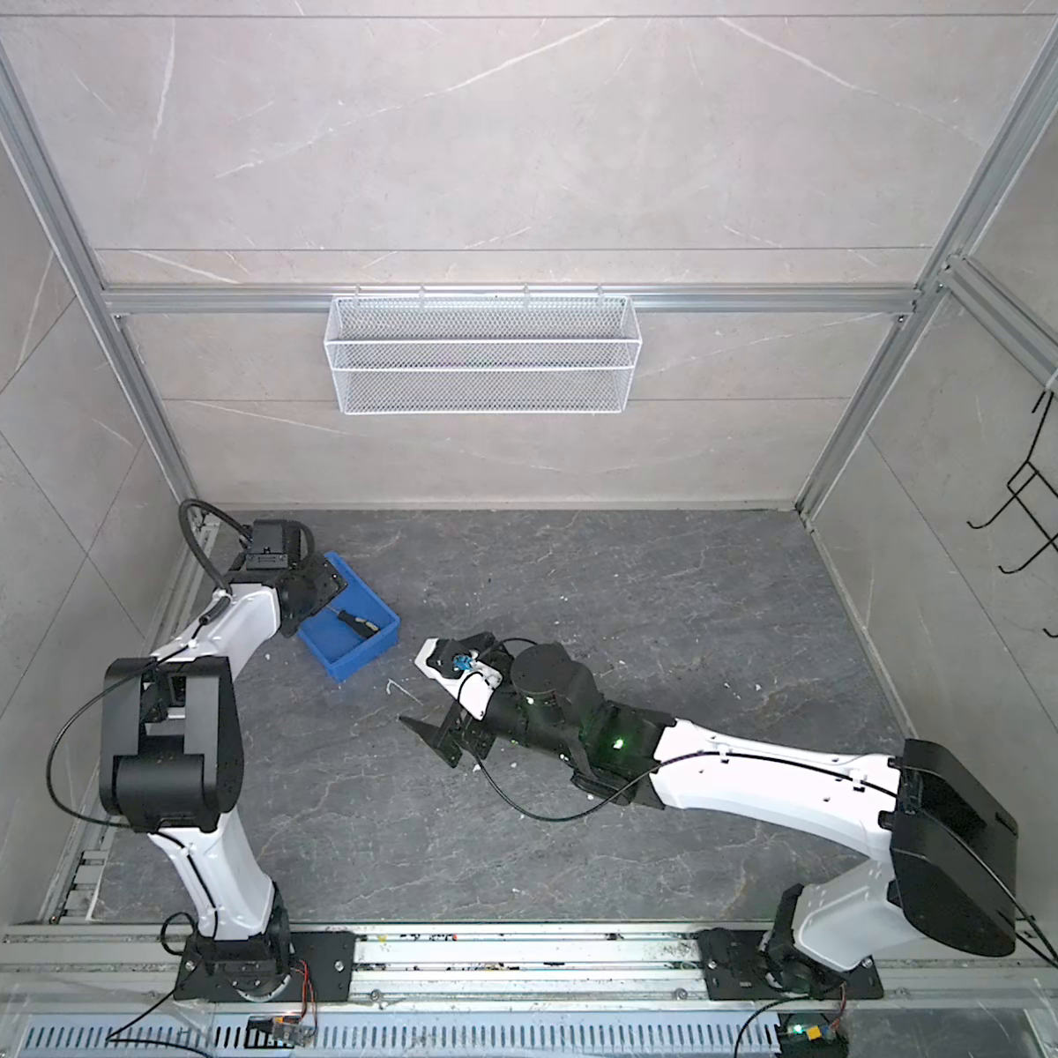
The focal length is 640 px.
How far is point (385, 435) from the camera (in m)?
1.150
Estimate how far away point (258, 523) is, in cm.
77.5
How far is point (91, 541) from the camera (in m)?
0.947
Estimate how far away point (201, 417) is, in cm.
111.2
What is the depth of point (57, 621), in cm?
85.9
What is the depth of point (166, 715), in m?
0.543
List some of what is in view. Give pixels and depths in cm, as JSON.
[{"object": "white wire mesh basket", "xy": [374, 365], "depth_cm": 102.6}]
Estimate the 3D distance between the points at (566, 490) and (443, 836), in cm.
68.0
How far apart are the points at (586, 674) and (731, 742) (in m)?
0.130
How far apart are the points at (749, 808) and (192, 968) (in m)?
0.652
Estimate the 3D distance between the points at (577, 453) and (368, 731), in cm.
61.6
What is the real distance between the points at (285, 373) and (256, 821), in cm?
68.4
